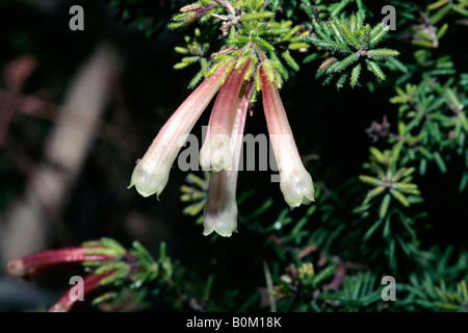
What's the depth to the pink flower tube seen at x=228, y=179? Answer: About 97 mm
What's the depth to the whorl of needle leaves seen at x=349, y=47? Answer: About 95 mm
What's the depth to the white flower tip seen at x=297, y=188? Answer: About 93 mm
